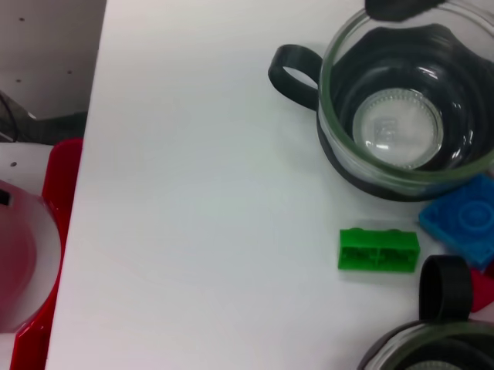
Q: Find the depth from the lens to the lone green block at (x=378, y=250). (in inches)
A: 7.7 inches, roughly.
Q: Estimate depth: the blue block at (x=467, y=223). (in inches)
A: The blue block at (x=467, y=223) sits about 7.7 inches away.
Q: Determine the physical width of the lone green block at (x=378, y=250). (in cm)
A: 1.8 centimetres or so.
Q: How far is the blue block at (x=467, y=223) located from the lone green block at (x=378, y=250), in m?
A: The distance is about 0.038 metres.
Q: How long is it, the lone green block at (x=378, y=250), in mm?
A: Estimated 32 millimetres.
